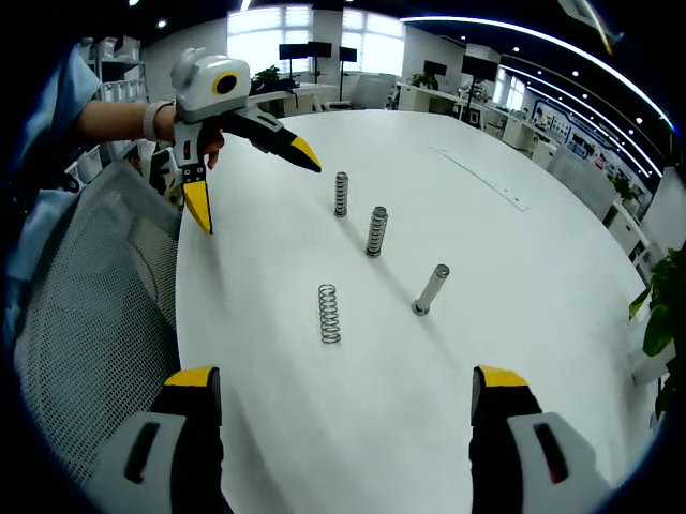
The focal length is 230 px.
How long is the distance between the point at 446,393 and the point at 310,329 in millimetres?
131

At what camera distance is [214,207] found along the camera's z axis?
0.995ft

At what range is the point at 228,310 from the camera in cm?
19.5

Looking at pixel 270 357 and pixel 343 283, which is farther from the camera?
pixel 343 283

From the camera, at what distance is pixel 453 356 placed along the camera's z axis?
0.17 m

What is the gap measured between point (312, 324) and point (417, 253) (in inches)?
5.69

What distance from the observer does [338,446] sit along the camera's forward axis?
0.13m

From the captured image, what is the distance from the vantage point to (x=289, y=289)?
215 millimetres

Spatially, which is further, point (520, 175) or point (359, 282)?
point (520, 175)

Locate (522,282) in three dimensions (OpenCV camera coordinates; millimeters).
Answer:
(231, 22, 232)

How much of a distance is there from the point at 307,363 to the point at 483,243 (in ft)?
0.89

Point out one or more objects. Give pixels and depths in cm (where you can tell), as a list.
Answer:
- bare pin (430, 290): 17.7 cm
- loose spring (329, 313): 20.0 cm
- mesh chair (80, 311)

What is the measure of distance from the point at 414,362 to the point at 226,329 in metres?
0.17

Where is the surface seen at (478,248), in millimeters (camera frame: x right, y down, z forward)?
(176, -22, 267)

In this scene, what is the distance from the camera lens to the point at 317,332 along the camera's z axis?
0.617 ft

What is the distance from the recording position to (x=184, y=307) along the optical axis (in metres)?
0.19

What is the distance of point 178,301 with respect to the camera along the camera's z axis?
0.20 m

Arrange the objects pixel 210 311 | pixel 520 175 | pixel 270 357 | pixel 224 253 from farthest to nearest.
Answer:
pixel 520 175 → pixel 224 253 → pixel 210 311 → pixel 270 357
